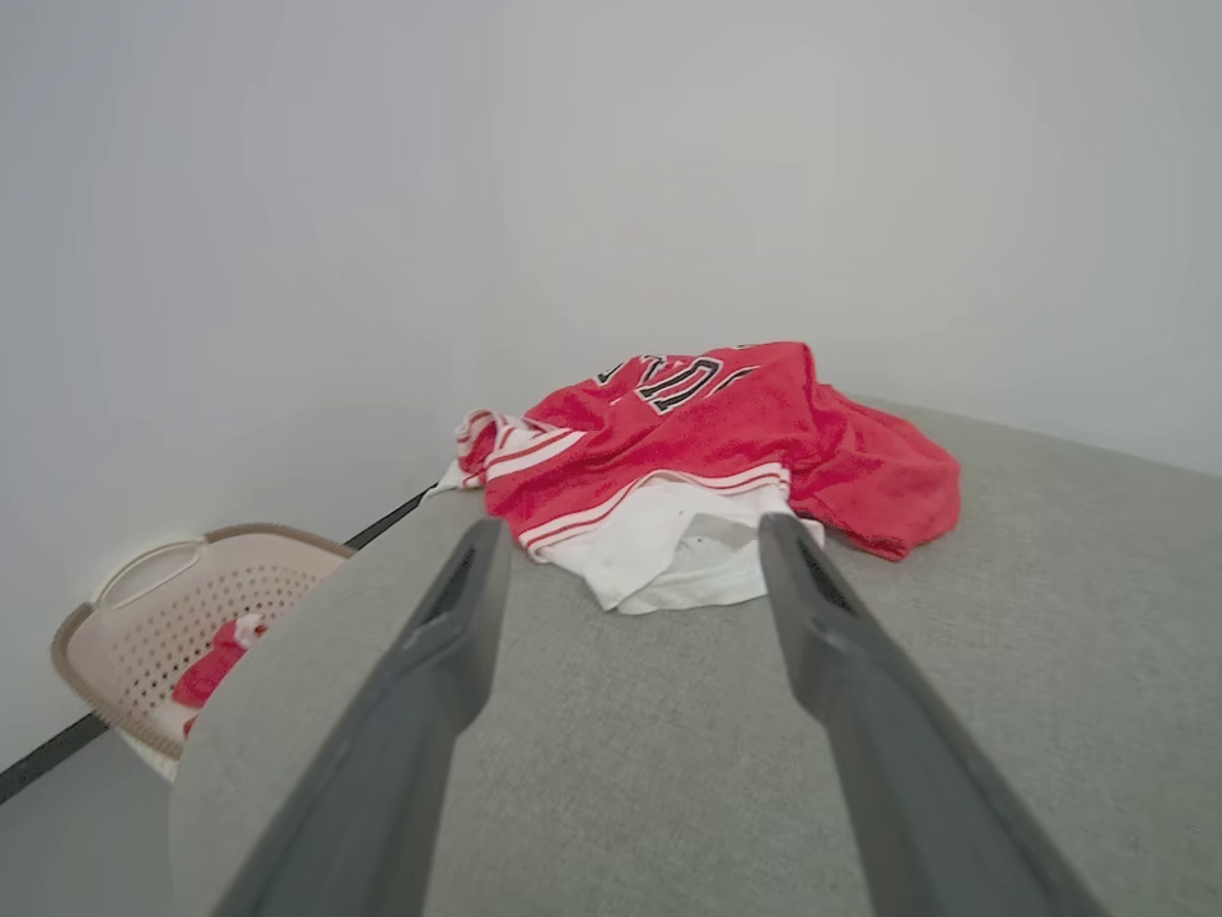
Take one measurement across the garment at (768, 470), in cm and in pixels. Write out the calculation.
True size ≈ 28.9 cm
Endpoints: (486, 502), (946, 451)
Size in pixels = √((946 − 486)² + (502 − 451)²) = 463 px
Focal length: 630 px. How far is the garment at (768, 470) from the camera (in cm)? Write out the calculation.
Distance from the camera = focal length × true size / size in pixels = 630 × 28.9 / 463 = 39.3 cm
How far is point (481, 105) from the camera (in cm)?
82.4
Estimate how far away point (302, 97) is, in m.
0.67
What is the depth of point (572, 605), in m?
0.32
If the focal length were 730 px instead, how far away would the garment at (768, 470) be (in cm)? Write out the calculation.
Distance from the camera = focal length × true size / size in pixels = 730 × 28.9 / 463 = 45.6 cm
